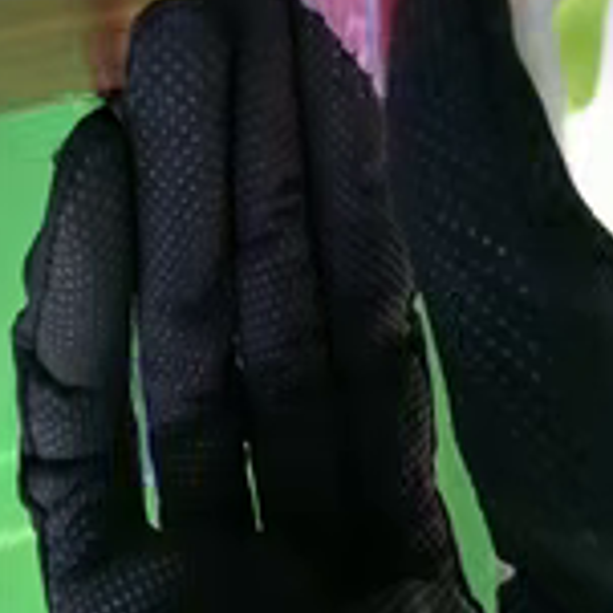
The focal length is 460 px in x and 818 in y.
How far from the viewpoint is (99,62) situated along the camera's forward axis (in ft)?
0.815

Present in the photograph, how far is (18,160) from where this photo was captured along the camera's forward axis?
968 mm

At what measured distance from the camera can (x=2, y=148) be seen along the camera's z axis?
95.5 cm

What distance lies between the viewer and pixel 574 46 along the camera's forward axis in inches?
99.86
